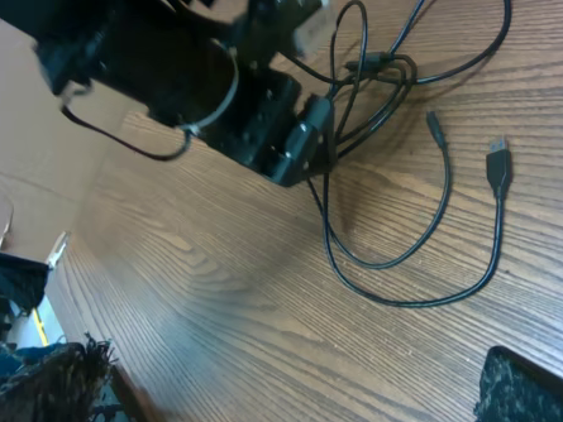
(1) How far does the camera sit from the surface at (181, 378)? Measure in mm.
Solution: 480
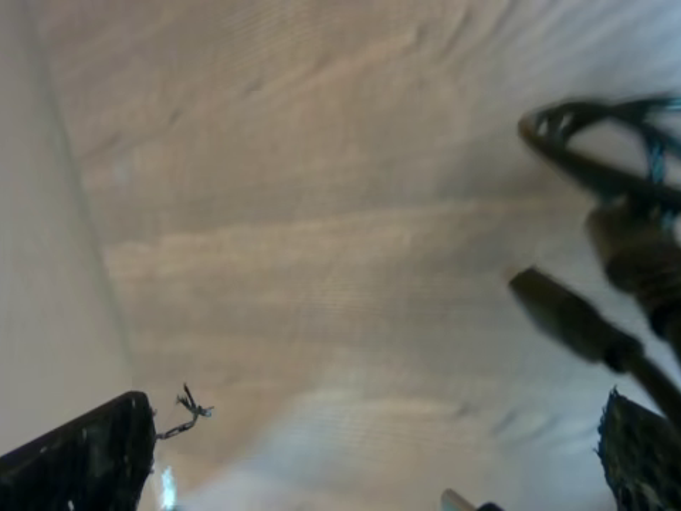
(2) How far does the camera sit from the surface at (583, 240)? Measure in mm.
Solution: 279
